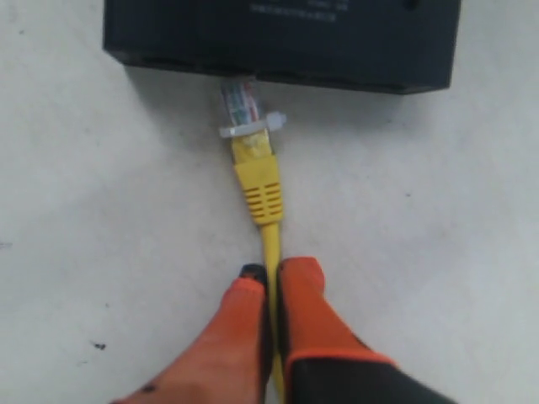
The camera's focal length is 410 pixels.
So is the black network box located at (367, 45) left of the fingers, or right of them? Answer: right
At what distance from the camera does the black network box located at (367, 45) appear (mm)? Answer: 98
